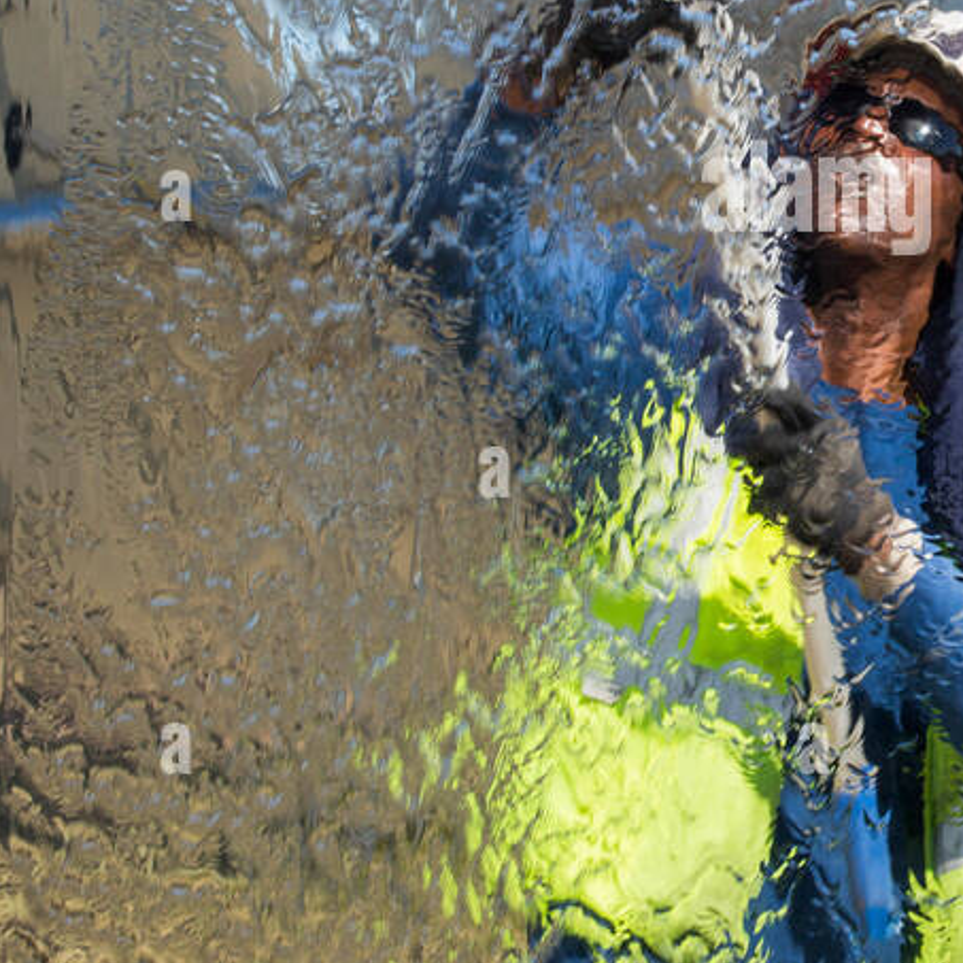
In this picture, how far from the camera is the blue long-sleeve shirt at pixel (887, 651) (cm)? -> Depth: 178.4 cm.
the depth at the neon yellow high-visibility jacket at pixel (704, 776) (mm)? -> Close to 1800 mm.
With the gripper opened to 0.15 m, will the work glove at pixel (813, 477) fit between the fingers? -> yes
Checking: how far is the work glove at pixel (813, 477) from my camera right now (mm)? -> The depth is 1793 mm.
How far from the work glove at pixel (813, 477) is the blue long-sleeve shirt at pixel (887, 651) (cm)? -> About 15.0 cm.
